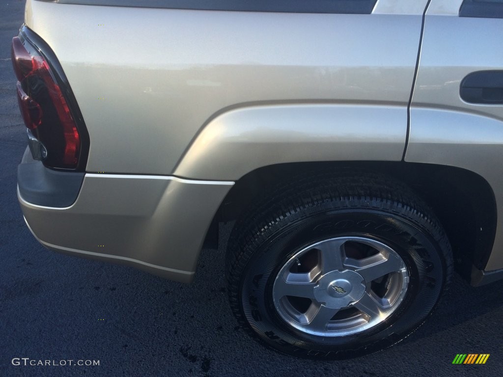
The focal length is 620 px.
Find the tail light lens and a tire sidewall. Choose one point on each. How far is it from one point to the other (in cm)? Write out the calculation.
Tail light lens: pixel (45, 106), depth ≈ 184.0 cm
Tire sidewall: pixel (333, 228), depth ≈ 202.2 cm
Offset across the image ≈ 94.8 cm
Depth offset = 202.2 − 184.0 = 18.2 cm
Distance = √(offset across the image² + depth offset²) = √(94.8² + 18.2²) = 96.5 cm
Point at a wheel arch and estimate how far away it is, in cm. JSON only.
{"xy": [426, 181], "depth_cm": 216.2}
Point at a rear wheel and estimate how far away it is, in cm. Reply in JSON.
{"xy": [336, 266], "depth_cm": 213.6}
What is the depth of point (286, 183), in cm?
204.5
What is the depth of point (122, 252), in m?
2.074
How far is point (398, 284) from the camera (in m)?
2.219
